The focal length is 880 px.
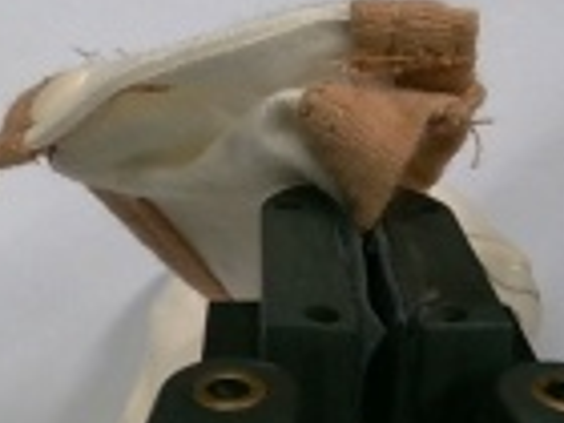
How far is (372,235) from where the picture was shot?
0.352 feet

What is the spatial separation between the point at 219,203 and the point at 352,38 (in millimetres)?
27

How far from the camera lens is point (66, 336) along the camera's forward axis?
24.7 cm

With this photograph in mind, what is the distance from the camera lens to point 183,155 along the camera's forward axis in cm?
10.6

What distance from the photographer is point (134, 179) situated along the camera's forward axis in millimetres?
106

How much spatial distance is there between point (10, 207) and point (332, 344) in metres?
0.208

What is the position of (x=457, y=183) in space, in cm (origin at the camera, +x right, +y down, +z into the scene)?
(6.5, -1.0, 32.6)

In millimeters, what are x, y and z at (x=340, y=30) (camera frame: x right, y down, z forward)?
(7, -22, 109)

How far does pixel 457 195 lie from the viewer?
0.311 meters

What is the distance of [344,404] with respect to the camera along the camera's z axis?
8.2cm

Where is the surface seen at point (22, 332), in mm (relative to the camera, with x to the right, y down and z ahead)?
(-73, 34, 244)

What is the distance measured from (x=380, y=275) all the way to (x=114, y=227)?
18.7 centimetres

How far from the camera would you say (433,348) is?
0.082 metres

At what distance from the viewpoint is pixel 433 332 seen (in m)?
0.081

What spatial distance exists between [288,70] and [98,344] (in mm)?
159

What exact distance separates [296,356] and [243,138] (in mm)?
33

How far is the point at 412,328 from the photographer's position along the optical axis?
0.270 ft
